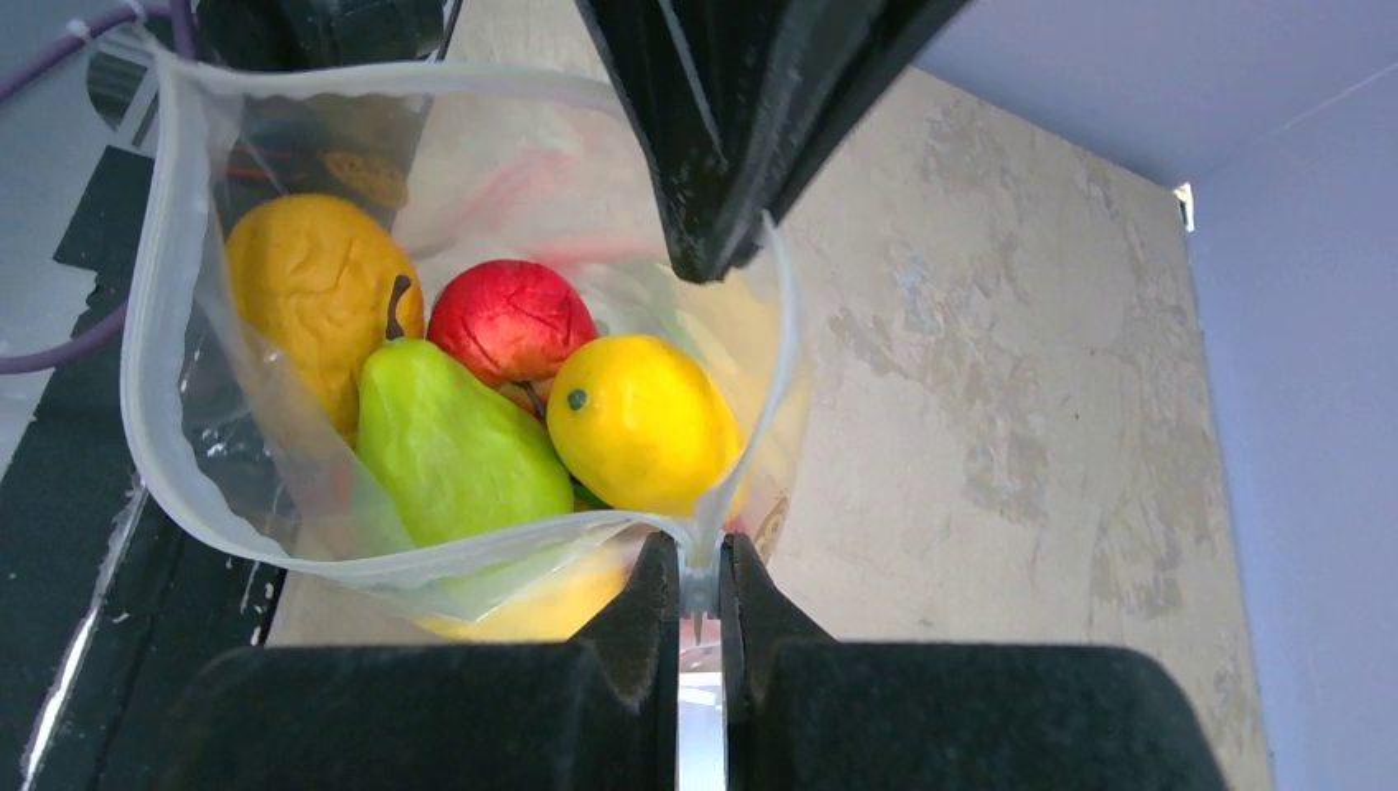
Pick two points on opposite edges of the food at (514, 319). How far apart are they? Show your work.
True size ~ 4.3 cm
Opposite edges: (473, 372), (553, 271)
Apparent size = sqrt((553 - 473)**2 + (372 - 271)**2) = 129 px
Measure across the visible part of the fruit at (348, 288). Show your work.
True size ~ 4.7 cm
Opposite edges: (279, 347), (397, 247)
Apparent size = sqrt((397 - 279)**2 + (347 - 247)**2) = 155 px
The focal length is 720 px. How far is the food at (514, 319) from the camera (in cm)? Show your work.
Depth = focal length * true size / apparent size = 720 * 4.3 / 129 = 24.0 cm
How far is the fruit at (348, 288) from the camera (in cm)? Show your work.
Depth = focal length * true size / apparent size = 720 * 4.7 / 155 = 21.8 cm
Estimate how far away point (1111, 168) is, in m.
0.71
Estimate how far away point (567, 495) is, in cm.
22.7
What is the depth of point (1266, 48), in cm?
62.0
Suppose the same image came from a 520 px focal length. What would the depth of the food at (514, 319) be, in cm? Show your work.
Depth = focal length * true size / apparent size = 520 * 4.3 / 129 = 17.3 cm
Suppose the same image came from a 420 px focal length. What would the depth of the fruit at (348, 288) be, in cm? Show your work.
Depth = focal length * true size / apparent size = 420 * 4.7 / 155 = 12.7 cm
